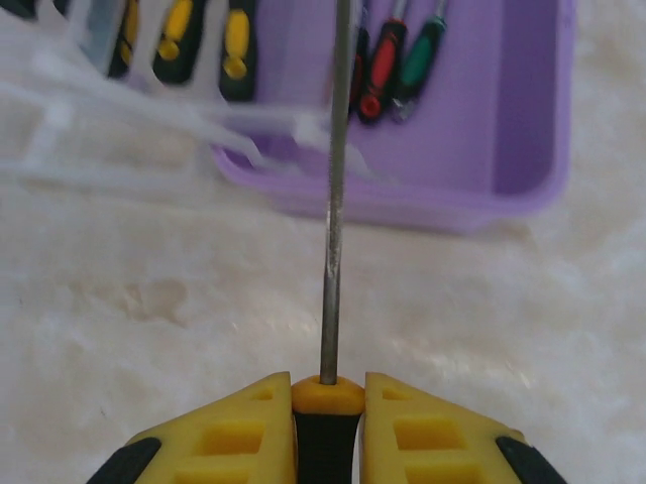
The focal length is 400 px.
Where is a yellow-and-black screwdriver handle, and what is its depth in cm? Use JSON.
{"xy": [238, 54], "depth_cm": 16.5}
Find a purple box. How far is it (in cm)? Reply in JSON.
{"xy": [478, 156], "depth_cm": 23.9}
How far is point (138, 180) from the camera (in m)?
0.253
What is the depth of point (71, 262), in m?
0.246
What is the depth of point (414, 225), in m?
0.236
